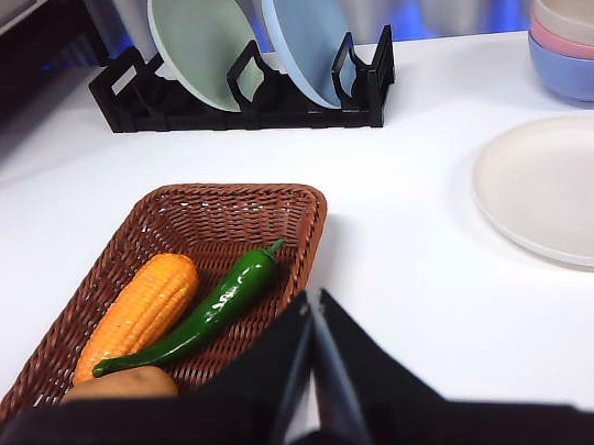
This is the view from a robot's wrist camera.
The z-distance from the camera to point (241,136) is 65.8 cm.
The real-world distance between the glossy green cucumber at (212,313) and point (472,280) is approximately 22.0 cm.
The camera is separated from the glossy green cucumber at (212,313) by 40.6 cm.
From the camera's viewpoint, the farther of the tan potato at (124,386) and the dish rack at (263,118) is the dish rack.
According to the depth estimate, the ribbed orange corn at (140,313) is 39.8 cm from the camera.
